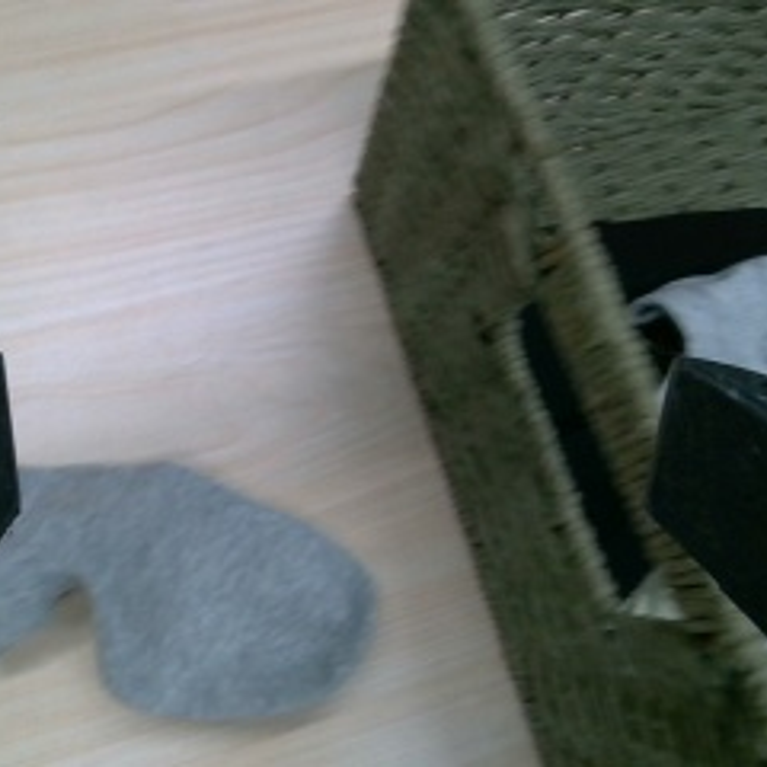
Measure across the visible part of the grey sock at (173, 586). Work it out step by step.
Physical size ≈ 7.5 cm
Opposite edges: (133, 703), (210, 483)
Apparent size = √((210 - 133)² + (703 - 483)²) = 233 px
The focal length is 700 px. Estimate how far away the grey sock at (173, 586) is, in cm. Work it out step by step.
Depth = focal length · physical size / apparent size = 700 · 7.5 / 233 = 22.5 cm
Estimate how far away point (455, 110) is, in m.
0.18
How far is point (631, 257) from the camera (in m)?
0.26
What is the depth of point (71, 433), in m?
0.24
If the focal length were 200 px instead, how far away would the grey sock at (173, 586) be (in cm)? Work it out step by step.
Depth = focal length · physical size / apparent size = 200 · 7.5 / 233 = 6.4 cm
